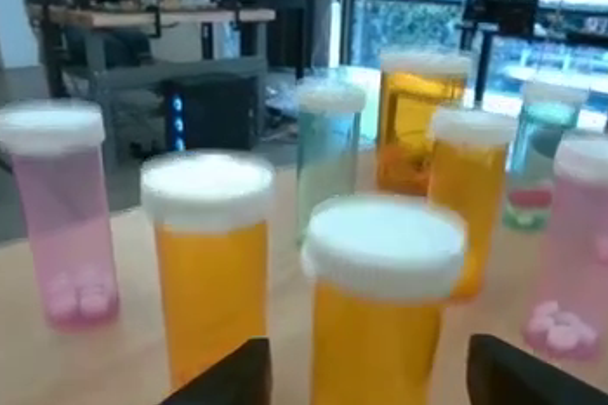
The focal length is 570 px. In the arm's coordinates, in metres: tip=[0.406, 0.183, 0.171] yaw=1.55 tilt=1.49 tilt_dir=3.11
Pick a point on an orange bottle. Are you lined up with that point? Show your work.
Orange bottle: pixel (376, 358)
Where the gripper would land if it went straight down: (368, 362)
Offset right in the picture ≈ 0.000 m
Offset up in the picture ≈ -0.010 m
Picture right, in the arm's axes = (cos(yaw), sin(yaw)) = (cos(1.55), sin(1.55)) = (0.021, 1.000)
Picture up, in the arm's axes = (-sin(yaw), cos(yaw)) = (-1.000, 0.021)
Move = offset right × picture right + offset up × picture up = 0.000 × (0.021, 1.000) + (-0.010) × (-1.000, 0.021) = (0.010, 0.000) m
New position = tip + move = (0.406, 0.183) + (0.010, 0.000) = (0.416, 0.183) m
Distance to move = √(0.010² + 0.000²) = 0.010 m
Lined up (within 0.02 m)? 0.010 < 0.02, so yes
